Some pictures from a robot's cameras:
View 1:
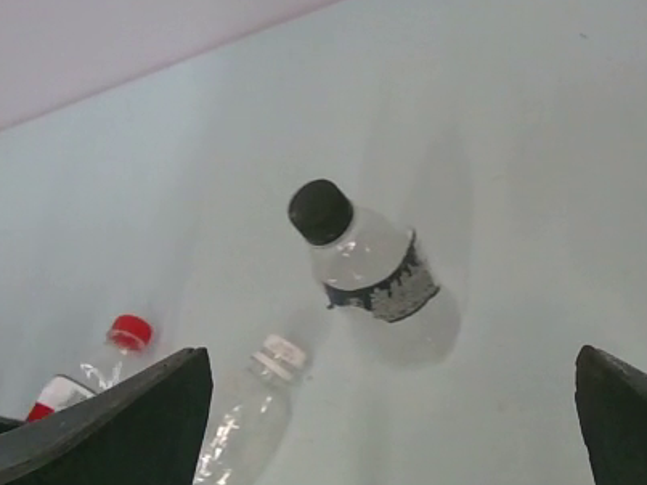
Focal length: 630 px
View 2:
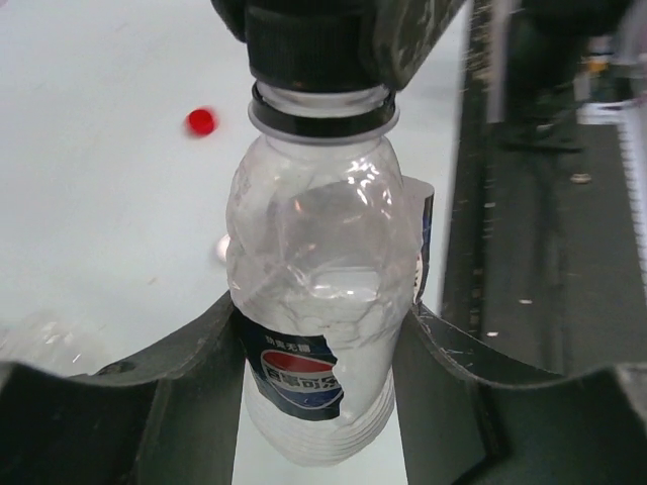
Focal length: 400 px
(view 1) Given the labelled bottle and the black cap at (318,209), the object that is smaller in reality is the black cap.
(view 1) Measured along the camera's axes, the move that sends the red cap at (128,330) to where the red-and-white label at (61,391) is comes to 0.6 inches left, 1.6 inches down and 3.1 inches back.
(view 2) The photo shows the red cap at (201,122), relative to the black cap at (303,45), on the left.
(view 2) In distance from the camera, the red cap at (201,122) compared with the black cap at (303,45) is farther.
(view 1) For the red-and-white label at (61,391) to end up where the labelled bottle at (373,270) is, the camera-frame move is 9.0 inches right, 3.2 inches up and 4.7 inches back.
